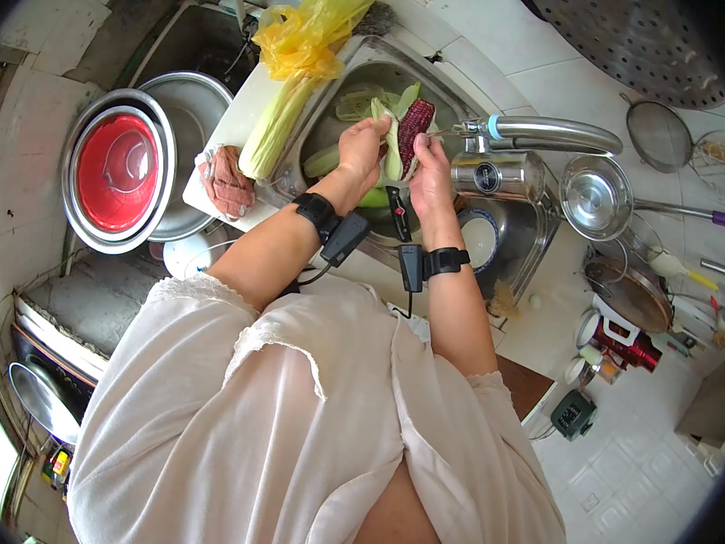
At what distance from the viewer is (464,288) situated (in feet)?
1.205

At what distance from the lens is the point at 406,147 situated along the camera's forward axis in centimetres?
41.0

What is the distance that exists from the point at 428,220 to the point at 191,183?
39.5 cm

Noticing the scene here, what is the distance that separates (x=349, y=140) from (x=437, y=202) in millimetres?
156

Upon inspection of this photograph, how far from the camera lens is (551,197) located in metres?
0.625

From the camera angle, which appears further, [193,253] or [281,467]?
[193,253]

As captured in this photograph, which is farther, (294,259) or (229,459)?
(294,259)

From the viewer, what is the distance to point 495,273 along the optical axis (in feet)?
2.500

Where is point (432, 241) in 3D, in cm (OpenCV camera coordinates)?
(10.4, -4.4, 40.3)

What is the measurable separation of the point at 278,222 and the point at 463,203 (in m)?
0.549

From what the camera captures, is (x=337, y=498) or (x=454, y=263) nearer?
(x=337, y=498)

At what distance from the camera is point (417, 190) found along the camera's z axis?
0.427m

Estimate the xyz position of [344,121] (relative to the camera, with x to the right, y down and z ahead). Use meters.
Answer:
(-0.036, -0.340, 0.564)

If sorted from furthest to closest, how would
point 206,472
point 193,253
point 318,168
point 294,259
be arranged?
point 193,253 → point 318,168 → point 294,259 → point 206,472

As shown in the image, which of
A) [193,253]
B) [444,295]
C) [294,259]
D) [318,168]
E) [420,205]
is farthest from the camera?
[193,253]

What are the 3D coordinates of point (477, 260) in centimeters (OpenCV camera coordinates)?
(32.1, -3.2, 73.0)

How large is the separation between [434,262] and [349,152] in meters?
0.199

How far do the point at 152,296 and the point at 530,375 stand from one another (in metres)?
1.596

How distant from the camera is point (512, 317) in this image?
0.724 m

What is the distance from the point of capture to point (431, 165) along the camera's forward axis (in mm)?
387

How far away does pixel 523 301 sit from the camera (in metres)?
0.719

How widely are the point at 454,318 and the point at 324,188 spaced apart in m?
0.241

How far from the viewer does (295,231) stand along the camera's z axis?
322 mm
